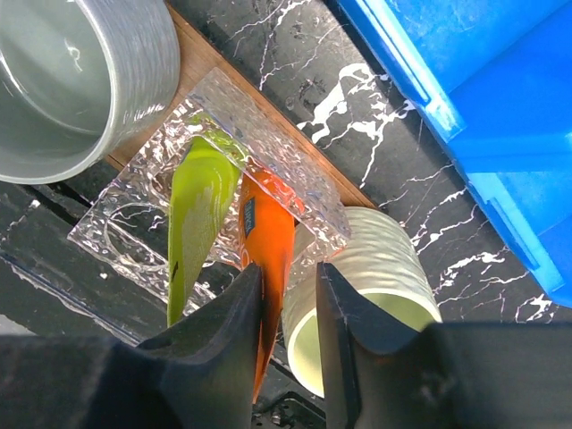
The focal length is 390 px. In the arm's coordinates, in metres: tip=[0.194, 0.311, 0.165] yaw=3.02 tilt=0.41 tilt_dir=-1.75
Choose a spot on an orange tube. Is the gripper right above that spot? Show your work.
Orange tube: at (266, 221)
Going straight down, the gripper lands at: (274, 264)
Error right in the picture ≈ -0.003 m
Error up in the picture ≈ 0.007 m
Picture right, in the arm's axes = (cos(yaw), sin(yaw)) = (cos(3.02), sin(3.02)) = (-0.993, 0.121)
Picture up, in the arm's axes = (-sin(yaw), cos(yaw)) = (-0.121, -0.993)
Move = error right × picture right + error up × picture up = -0.003 × (-0.993, 0.121) + 0.007 × (-0.121, -0.993) = (0.002, -0.007) m
Target = tip + move = (0.194, 0.311) + (0.002, -0.007) = (0.196, 0.304) m
Distance to move = √(0.002² + (-0.007)²) = 0.007 m
Lined up (within 0.02 m)? 0.007 < 0.02, so yes
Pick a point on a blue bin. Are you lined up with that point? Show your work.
Blue bin: at (534, 79)
Going straight down, the gripper lands at: (274, 264)
Error right in the picture ≈ 0.141 m
Error up in the picture ≈ 0.058 m
Picture right, in the arm's axes = (cos(yaw), sin(yaw)) = (cos(3.02), sin(3.02)) = (-0.993, 0.121)
Picture up, in the arm's axes = (-sin(yaw), cos(yaw)) = (-0.121, -0.993)
Move = error right × picture right + error up × picture up = 0.141 × (-0.993, 0.121) + 0.058 × (-0.121, -0.993) = (-0.147, -0.041) m
Target = tip + move = (0.194, 0.311) + (-0.147, -0.041) = (0.047, 0.270) m
Distance to move = √((-0.147)² + (-0.041)²) = 0.153 m
Lined up (within 0.02 m)? 0.153 ≥ 0.02, so no
